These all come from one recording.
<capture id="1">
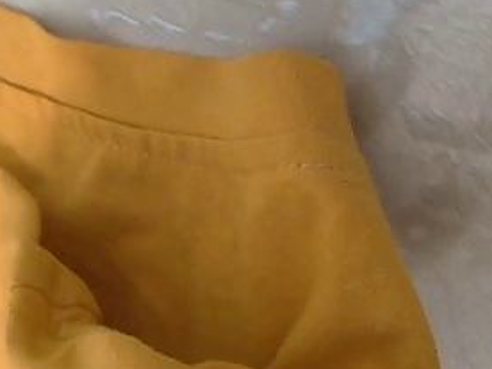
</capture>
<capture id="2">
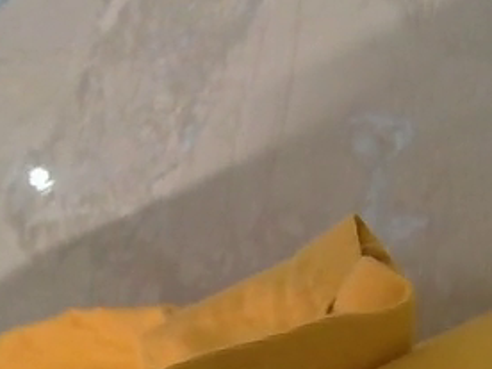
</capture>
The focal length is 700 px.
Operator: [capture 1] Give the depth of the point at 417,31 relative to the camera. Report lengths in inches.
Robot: 4.8 inches.
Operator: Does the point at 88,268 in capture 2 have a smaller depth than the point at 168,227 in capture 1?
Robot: No.
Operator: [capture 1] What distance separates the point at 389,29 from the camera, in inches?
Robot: 4.9 inches.
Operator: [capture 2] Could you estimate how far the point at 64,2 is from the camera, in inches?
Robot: 17.8 inches.
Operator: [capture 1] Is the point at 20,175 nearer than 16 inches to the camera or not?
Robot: Yes.
